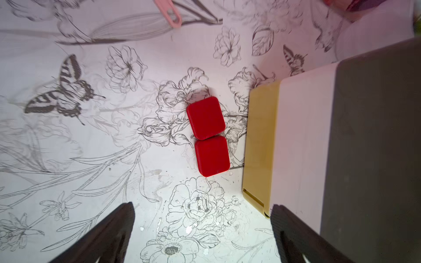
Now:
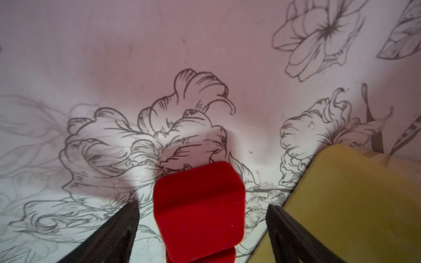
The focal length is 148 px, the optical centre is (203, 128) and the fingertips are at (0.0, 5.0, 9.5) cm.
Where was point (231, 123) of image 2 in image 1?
[208, 83]
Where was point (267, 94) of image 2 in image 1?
[218, 72]
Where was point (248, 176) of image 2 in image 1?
[222, 107]
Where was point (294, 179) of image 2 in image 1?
[245, 109]
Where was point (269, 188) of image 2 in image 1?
[235, 114]
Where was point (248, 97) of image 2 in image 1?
[211, 73]
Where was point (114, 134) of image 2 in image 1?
[171, 89]
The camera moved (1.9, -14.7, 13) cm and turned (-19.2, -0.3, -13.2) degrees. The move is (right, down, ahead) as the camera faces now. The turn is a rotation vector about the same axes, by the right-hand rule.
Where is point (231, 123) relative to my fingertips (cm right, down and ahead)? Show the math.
In image 1: (208, 83)
Lens distortion: small
With the camera's turn undone = (208, 83) rotated by (19.2, 0.3, 13.2) degrees = (228, 24)
Shift in y = 24 - 123 = -99 px
Pixels from centre = 24 - 128 = -104 px
Depth = (focal length · move down - pixels from centre · move ahead) / shift = (148 · (-14.7) - (-104) · 13) / (-99) = (-2175.6 - (-1352)) / (-99) = -823.6 / (-99) = 8.3 cm
Right of the camera = (x - centre x) · depth / focal length = (231 - 203) · 8.3 / 148 = 1.6 cm
Down from the camera = (y - centre y) · depth / focal length = (123 - 128) · 8.3 / 148 = -0.3 cm
Offset = (right, down, depth) - fingertips = (1.6, -0.3, 8.3) - (0.0, 5.0, 9.5) = (1.6, -5.3, -1.2) cm
Between the fingers? no
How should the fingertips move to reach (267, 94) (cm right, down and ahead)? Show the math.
In image 1: (218, 72)
Lens distortion: small, but non-square pixels can throw off triangulation
Depth ≈ 8.7 cm
Right of the camera = (x - centre x) · depth / focal length = (267 - 203) · 8.7 / 148 = 3.8 cm
Down from the camera = (y - centre y) · depth / focal length = (94 - 128) · 8.7 / 148 = -2.0 cm
Offset = (right, down, depth) - fingertips = (3.8, -2.0, 8.7) - (0.0, 5.0, 9.5) = (3.8, -7.0, -0.8) cm
Between the fingers? no
